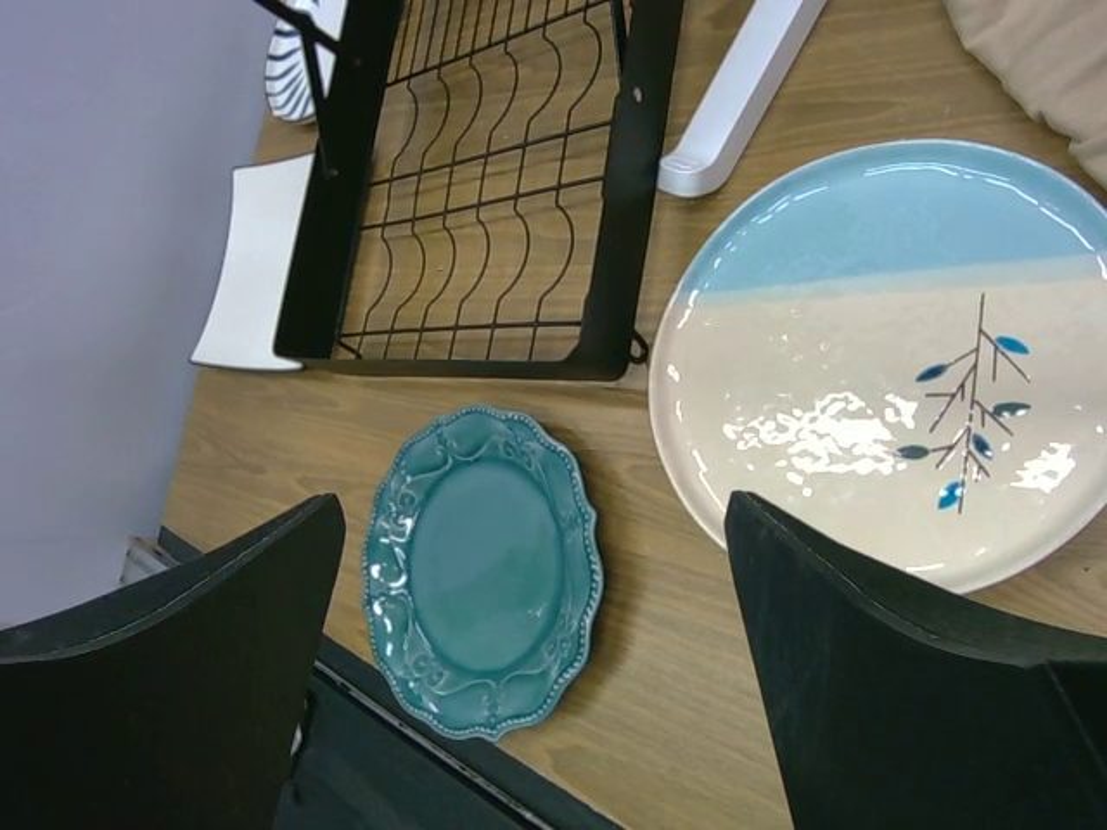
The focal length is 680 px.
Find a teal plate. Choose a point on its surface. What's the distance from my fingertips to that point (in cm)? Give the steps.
Where the fingertips would meet: at (530, 508), depth ≈ 14.9 cm
Teal plate: at (481, 569), depth ≈ 43.7 cm
Ahead = object depth - fingertip depth = 43.7 - 14.9 = 28.8 cm
Right of the fingertips ≈ -4.3 cm
Down from the fingertips ≈ 7.8 cm
Distance = √(ahead² + right² + down²) = √(28.8² + (-4.3)² + 7.8²) = 30.1 cm
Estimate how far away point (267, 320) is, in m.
0.633
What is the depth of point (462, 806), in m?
0.425
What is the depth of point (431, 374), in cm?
46.1
